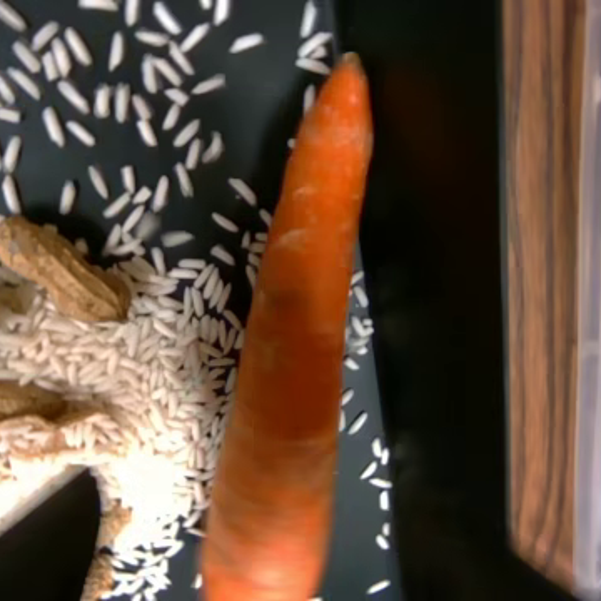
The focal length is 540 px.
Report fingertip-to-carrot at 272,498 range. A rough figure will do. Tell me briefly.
2 centimetres away.
